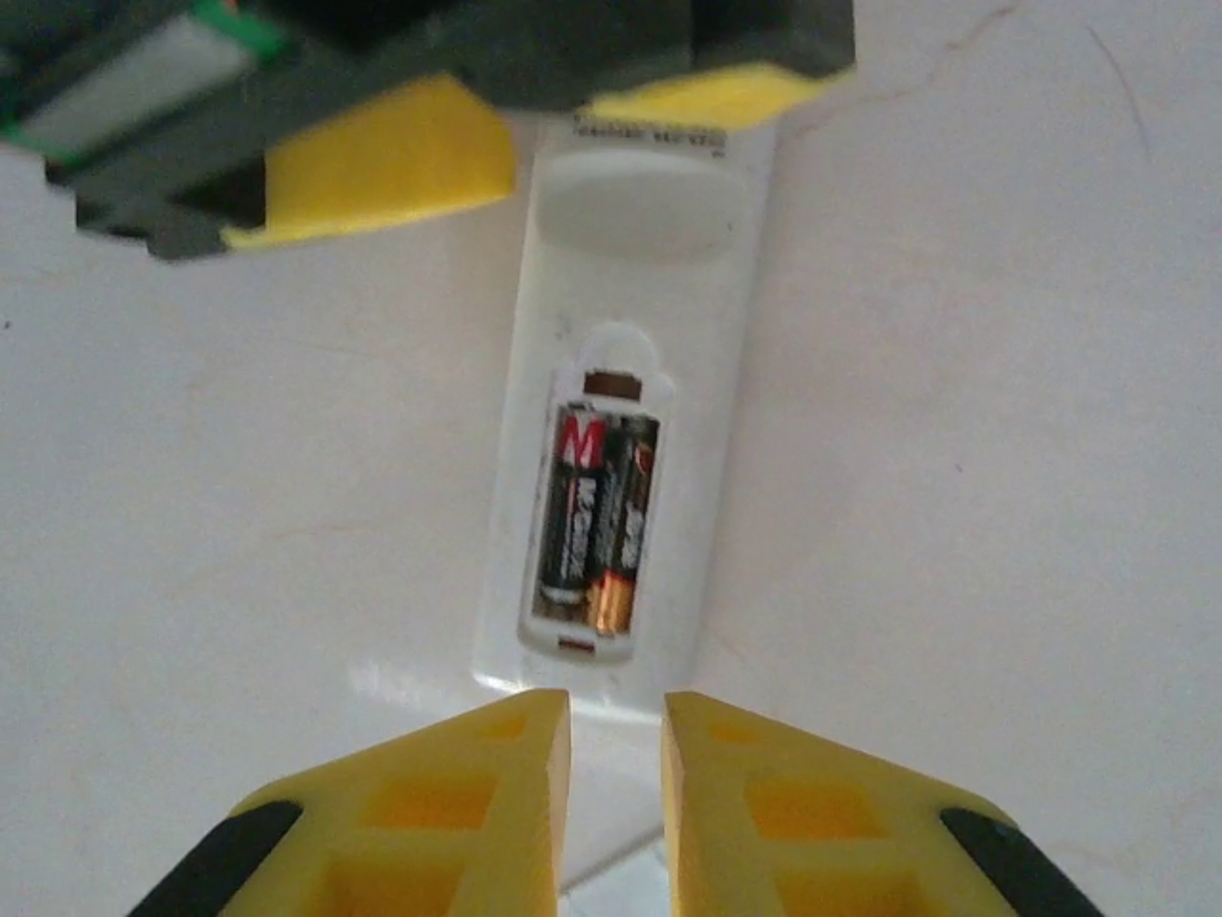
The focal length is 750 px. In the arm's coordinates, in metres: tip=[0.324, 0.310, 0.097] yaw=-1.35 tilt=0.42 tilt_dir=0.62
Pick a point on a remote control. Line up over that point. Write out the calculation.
Remote control: pixel (554, 325)
Spot straight below the gripper: (668, 594)
Error right in the image ≈ -0.023 m
Error up in the image ≈ 0.055 m
Image right, in the arm's axes = (cos(yaw), sin(yaw)) = (cos(-1.35), sin(-1.35)) = (0.219, -0.976)
Image up, in the arm's axes = (-sin(yaw), cos(yaw)) = (0.976, 0.219)
Move = error right × image right + error up × image up = -0.023 × (0.219, -0.976) + 0.055 × (0.976, 0.219) = (0.049, 0.034) m
Target = tip + move = (0.324, 0.310) + (0.049, 0.034) = (0.373, 0.344) m
Distance to move = √(0.049² + 0.034²) = 0.060 m
Lined up before moving (within 0.02 m)? 0.060 ≥ 0.02, so no
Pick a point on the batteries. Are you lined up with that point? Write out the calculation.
Batteries: pixel (598, 516)
Spot straight below the gripper: (668, 594)
Error right in the image ≈ -0.015 m
Error up in the image ≈ 0.017 m
Image right, in the arm's axes = (cos(yaw), sin(yaw)) = (cos(-1.35), sin(-1.35)) = (0.219, -0.976)
Image up, in the arm's axes = (-sin(yaw), cos(yaw)) = (0.976, 0.219)
Move = error right × image right + error up × image up = -0.015 × (0.219, -0.976) + 0.017 × (0.976, 0.219) = (0.013, 0.018) m
Target = tip + move = (0.324, 0.310) + (0.013, 0.018) = (0.337, 0.328) m
Distance to move = √(0.013² + 0.018²) = 0.022 m
Lined up (within 0.02 m)? 0.022 ≥ 0.02, so no
